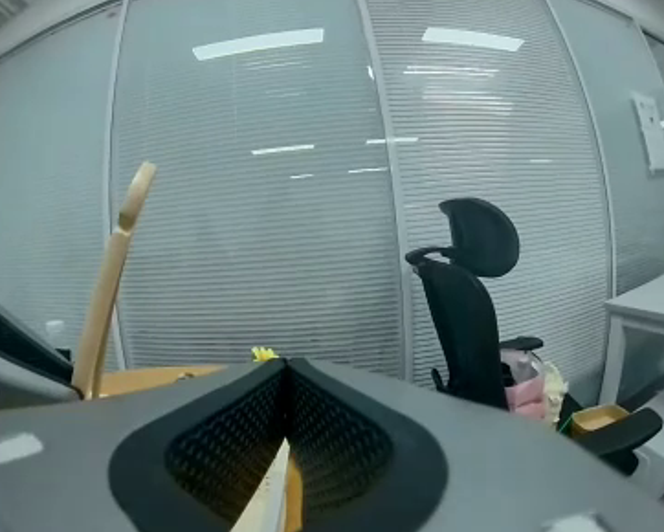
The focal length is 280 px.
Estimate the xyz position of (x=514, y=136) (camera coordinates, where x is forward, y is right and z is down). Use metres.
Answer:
(0.926, 0.723, -0.473)

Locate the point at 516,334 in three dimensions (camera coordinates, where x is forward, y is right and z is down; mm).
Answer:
(991, 707, 275)

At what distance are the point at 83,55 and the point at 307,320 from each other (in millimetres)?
1551

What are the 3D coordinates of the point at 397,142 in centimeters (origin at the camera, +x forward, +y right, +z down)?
(89.0, 23.2, -41.7)

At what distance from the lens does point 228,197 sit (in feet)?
2.854

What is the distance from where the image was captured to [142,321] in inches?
34.96

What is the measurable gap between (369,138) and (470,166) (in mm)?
380

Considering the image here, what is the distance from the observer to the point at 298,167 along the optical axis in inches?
34.56

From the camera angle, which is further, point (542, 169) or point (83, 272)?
point (542, 169)

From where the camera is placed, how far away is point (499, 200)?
94.1 cm

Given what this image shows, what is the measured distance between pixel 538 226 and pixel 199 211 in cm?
126.1

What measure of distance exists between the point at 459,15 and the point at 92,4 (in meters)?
1.772

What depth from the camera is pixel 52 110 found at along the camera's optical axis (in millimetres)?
757

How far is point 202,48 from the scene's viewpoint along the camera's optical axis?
31.61 inches

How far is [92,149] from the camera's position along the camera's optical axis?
802mm

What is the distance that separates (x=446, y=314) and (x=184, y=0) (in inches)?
60.19

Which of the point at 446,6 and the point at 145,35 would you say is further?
the point at 446,6

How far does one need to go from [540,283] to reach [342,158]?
2.941ft

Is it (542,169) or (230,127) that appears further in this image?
(542,169)

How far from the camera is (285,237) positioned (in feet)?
2.942

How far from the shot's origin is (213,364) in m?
0.915
